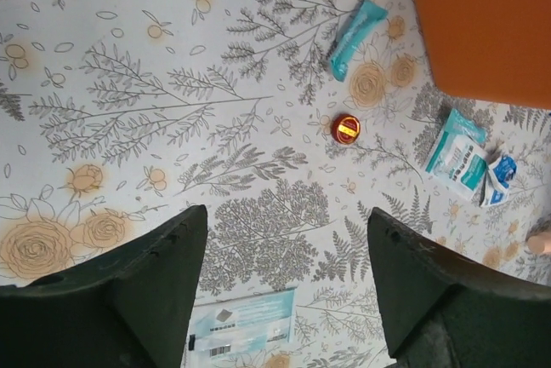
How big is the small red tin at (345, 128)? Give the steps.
Actual size: about 2.5 cm
Edges: (339, 142), (352, 116)
Size in pixels = sqrt((352 - 339)^2 + (142 - 116)^2) = 29 px
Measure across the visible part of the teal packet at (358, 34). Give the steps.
Actual size: about 6.9 cm
Edges: (333, 75), (377, 5)
Size in pixels = sqrt((377 - 333)^2 + (75 - 5)^2) = 83 px
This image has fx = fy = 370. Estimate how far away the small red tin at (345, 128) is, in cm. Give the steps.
Depth = focal length * actual size / size in pixels = 370 * 2.5 / 29 = 31.9 cm
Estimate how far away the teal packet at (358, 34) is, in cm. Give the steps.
Depth = focal length * actual size / size in pixels = 370 * 6.9 / 83 = 30.8 cm
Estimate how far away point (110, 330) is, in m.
0.070
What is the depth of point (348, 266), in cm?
37.1
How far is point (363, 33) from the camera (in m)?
0.298
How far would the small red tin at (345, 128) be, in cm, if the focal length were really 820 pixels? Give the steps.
Depth = focal length * actual size / size in pixels = 820 * 2.5 / 29 = 70.7 cm
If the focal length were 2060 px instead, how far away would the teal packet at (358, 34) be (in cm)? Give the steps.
Depth = focal length * actual size / size in pixels = 2060 * 6.9 / 83 = 171.3 cm
